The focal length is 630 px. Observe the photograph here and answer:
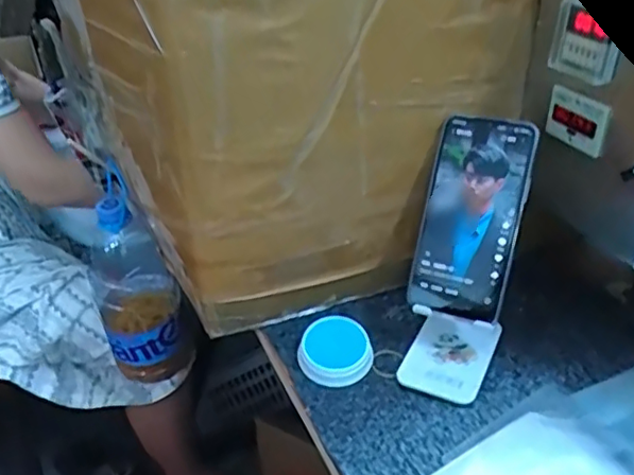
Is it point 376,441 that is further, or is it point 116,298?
point 116,298

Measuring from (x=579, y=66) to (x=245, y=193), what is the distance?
10.92 inches

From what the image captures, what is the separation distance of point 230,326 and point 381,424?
6.75 inches

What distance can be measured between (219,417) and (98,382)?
35.9 centimetres

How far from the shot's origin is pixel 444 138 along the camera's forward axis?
1.714 ft

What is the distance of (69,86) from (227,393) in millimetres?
757

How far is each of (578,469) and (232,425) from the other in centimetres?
96.0

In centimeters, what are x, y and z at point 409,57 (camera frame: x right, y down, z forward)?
(7.2, -14.1, 49.6)

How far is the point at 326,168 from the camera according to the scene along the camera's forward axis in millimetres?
523

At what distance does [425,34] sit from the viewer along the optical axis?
492 mm

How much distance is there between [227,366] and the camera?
3.925 ft

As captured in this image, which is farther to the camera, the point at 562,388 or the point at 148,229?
the point at 148,229

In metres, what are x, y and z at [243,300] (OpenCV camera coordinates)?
(-0.066, 0.057, 0.571)

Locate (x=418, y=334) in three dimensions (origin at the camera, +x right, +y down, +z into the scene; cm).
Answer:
(9.1, 8.7, 56.6)

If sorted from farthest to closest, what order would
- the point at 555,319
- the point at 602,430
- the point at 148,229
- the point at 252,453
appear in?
the point at 252,453
the point at 148,229
the point at 555,319
the point at 602,430

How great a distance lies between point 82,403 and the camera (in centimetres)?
94.7

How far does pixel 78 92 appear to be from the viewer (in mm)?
637

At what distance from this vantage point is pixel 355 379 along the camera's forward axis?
0.53 metres

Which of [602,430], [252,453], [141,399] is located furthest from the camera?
[252,453]

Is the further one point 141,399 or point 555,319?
point 141,399

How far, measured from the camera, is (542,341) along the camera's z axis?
0.57 metres

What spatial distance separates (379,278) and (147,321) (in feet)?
1.01

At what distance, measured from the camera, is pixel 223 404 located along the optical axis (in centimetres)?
125.3
